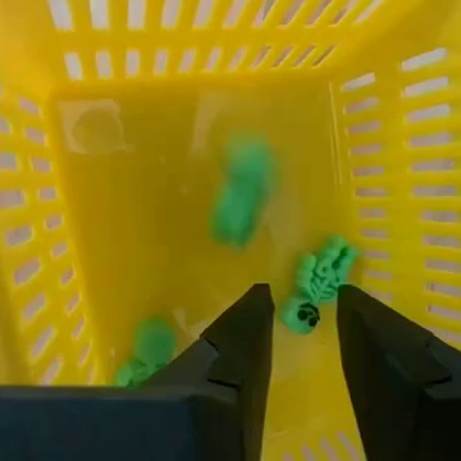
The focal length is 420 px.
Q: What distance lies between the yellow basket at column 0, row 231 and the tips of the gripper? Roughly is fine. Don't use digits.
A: Seven centimetres.
